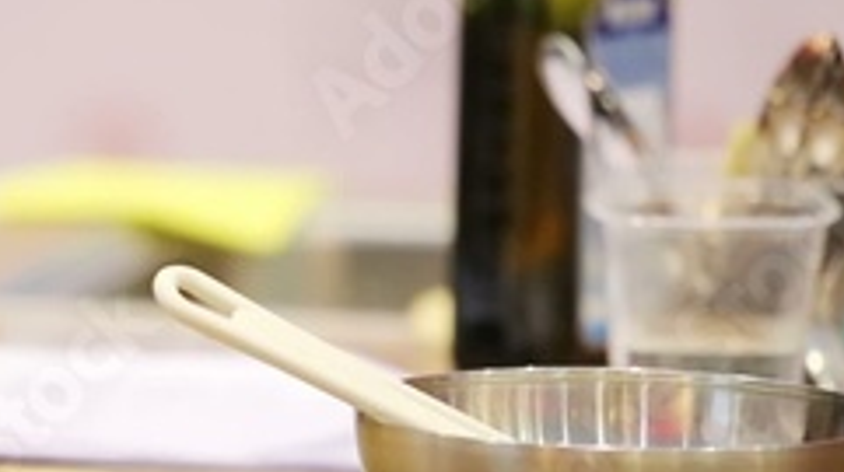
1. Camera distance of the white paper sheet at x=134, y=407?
2.18 metres
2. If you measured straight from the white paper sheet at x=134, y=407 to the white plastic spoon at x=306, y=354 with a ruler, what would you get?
0.57 metres
